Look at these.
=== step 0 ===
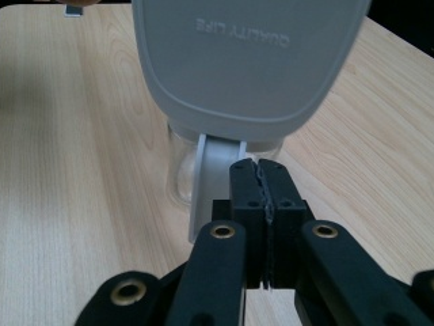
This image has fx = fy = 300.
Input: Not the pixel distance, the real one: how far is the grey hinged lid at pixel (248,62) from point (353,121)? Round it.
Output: 25 cm
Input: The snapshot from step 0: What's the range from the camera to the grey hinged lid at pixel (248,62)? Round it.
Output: 11 cm
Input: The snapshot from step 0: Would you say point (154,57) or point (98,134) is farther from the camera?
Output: point (98,134)
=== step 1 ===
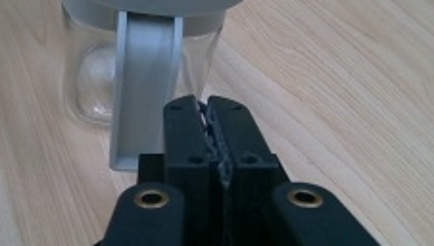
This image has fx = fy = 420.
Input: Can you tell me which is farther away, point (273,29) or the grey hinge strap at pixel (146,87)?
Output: point (273,29)
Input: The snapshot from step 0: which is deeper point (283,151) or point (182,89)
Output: point (283,151)
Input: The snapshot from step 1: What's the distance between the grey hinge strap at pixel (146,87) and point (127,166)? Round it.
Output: 4 cm
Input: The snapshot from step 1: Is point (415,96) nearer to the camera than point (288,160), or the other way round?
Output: point (288,160)
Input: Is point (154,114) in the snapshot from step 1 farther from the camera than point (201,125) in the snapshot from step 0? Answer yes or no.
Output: yes
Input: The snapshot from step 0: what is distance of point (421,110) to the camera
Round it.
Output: 35 cm
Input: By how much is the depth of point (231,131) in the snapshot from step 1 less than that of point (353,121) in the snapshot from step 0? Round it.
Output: 23 cm
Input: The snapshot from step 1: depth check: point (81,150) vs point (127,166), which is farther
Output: point (81,150)
